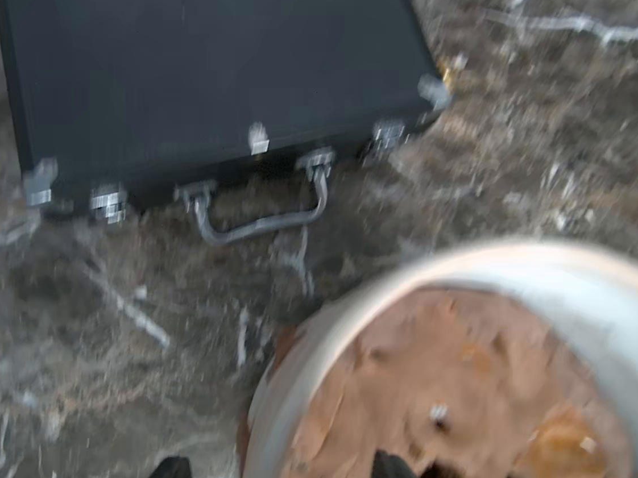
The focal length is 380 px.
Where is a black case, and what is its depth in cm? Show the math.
Location: (208, 50)
Opposite edges: (6, 75), (414, 12)
Size in pixels = sqrt((414 - 6)**2 + (75 - 12)**2) = 413 px
Physical size ~ 29.0 cm
Depth = focal length * physical size / size in pixels = 380 * 29.0 / 413 = 26.7 cm
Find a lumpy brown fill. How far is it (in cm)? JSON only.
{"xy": [458, 387], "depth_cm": 18.0}
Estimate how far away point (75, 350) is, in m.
0.27
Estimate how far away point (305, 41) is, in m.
0.28
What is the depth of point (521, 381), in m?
0.18
